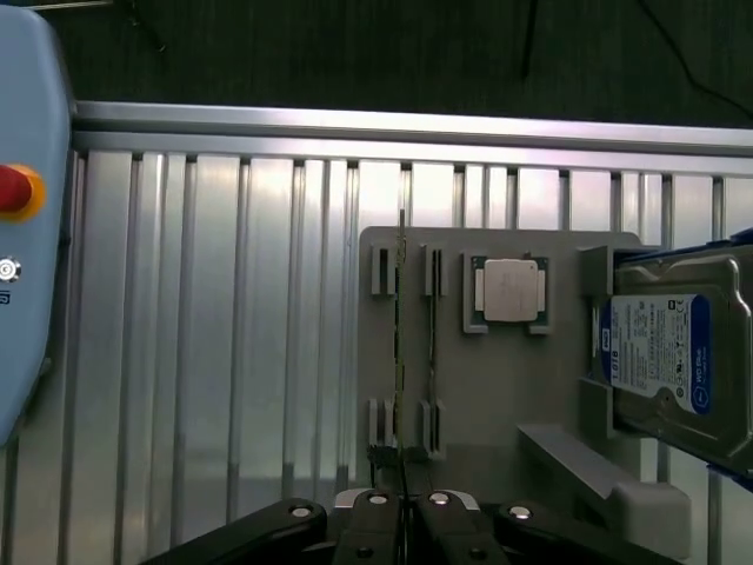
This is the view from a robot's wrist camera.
Pretend the robot grabs the hard drive and brings it to the square silver processor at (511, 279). Does the gripper carry it left or right in the frame?
left

Is the gripper opening of 1.9 cm too narrow to fit around the square silver processor? Write 1 for yes and 0 for no.
1

